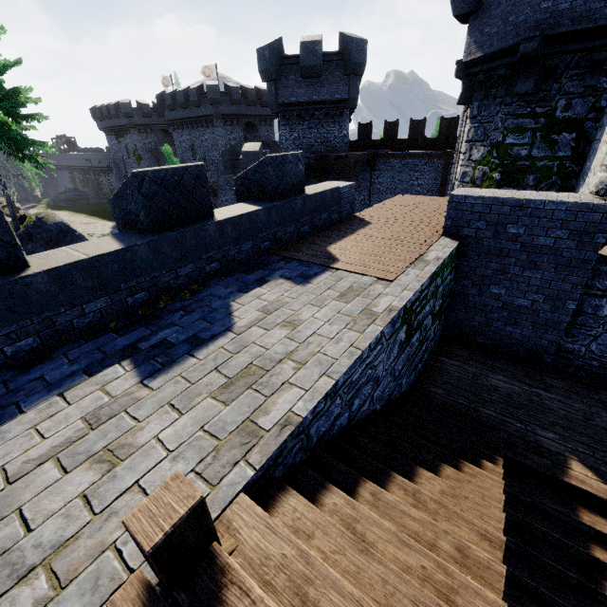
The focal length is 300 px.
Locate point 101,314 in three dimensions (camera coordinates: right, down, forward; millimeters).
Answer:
(-2993, 162, 4508)

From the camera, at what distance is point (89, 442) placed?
9.18 feet

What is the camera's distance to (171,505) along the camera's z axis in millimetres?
1676

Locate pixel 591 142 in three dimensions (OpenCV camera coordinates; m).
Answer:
(8.46, -4.73, 8.92)

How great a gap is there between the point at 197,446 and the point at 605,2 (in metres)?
13.0

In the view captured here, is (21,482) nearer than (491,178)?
Yes

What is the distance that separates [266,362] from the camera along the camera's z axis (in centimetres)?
368

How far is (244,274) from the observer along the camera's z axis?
6.08 m

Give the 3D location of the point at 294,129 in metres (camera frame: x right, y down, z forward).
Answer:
(-0.65, -12.59, 21.95)

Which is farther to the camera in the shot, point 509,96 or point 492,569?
point 509,96

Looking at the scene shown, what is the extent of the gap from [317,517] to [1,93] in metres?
23.4

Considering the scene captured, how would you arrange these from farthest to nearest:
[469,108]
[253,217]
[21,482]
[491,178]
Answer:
[469,108]
[491,178]
[253,217]
[21,482]

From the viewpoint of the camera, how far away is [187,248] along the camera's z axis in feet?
17.6

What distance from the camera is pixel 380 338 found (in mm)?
4211

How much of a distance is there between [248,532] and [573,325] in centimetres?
820

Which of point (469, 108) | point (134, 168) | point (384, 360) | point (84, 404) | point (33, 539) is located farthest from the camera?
point (134, 168)

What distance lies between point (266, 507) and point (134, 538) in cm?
112

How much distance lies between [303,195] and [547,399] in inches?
284

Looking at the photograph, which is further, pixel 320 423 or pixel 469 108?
pixel 469 108

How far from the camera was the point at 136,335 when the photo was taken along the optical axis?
4.31 metres

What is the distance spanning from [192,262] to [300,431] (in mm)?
3819

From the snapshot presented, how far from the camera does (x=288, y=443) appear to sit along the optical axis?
110 inches

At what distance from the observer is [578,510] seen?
483cm
